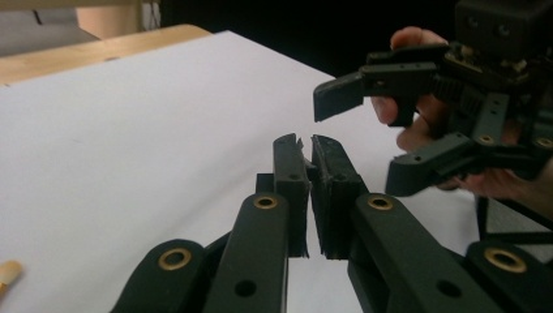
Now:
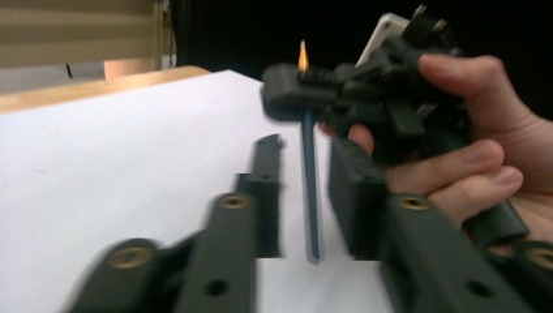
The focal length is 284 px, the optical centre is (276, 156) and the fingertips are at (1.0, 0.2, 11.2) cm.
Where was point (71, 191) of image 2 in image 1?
[110, 160]
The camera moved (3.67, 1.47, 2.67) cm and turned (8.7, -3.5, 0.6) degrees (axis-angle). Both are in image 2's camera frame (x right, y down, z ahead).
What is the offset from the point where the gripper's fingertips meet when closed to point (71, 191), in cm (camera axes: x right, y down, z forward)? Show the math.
Match in image 1: (110, 160)
Lens distortion: small
Corrected for the turn = (110, 160) rotated by (-8.7, 3.5, -0.6) degrees = (131, 204)
Disparity in x = 131 − 71 = 60 px
Pixels from centre = 131 − 276 = -145 px
Depth = (focal length × move right − pixels from centre × move ahead) / disparity = (284 × 3.67 − (-145) × 2.67) / 60 = (1042.28 − (-387.15)) / 60 = 1429.43 / 60 = 23.8 cm
Right of the camera ≈ -17.4 cm
Down from the camera ≈ 2.9 cm
From the fingertips = (right, down, depth) − fingertips = (-17.4, 2.9, 23.8) − (1.0, 0.2, 11.2) = (-18.4, 2.7, 12.6) cm
Is that point where the fingertips would close? no
